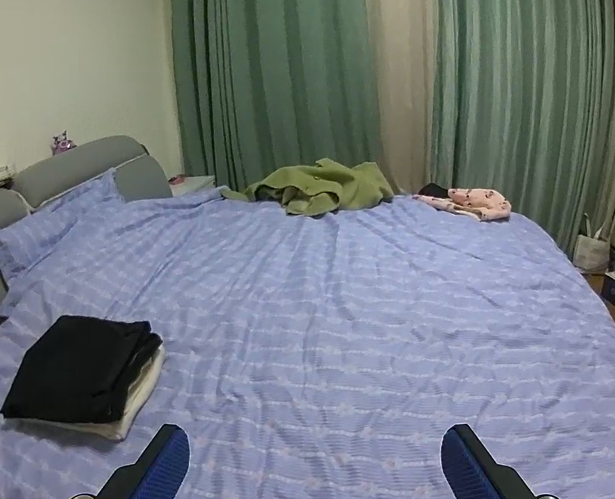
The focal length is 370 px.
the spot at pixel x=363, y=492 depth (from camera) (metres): 0.446
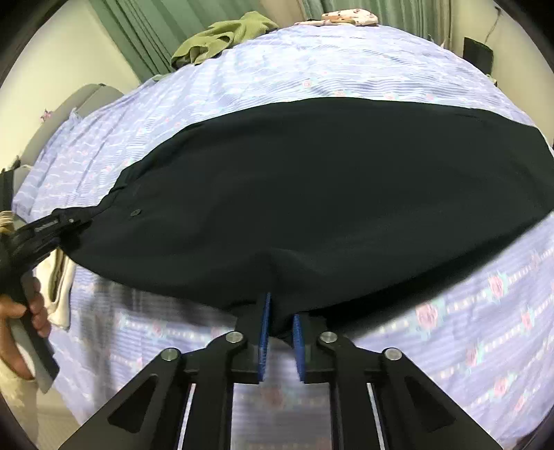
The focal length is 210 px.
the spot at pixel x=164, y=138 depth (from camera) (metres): 0.331
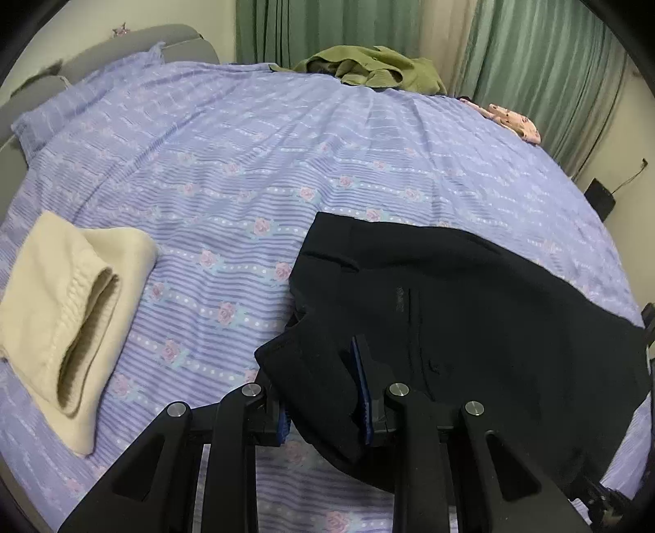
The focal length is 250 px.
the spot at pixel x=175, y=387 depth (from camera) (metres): 0.167
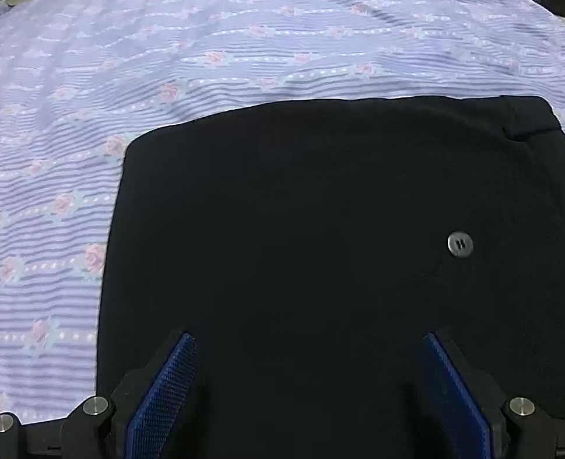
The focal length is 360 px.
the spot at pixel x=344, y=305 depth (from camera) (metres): 0.165
